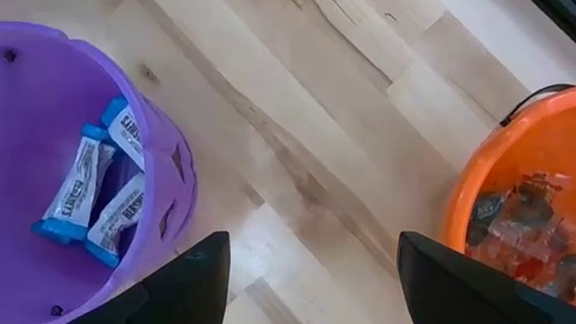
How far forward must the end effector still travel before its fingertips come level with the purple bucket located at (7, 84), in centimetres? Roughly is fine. about 17 cm
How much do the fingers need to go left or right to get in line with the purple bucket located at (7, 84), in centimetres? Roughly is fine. left 20 cm
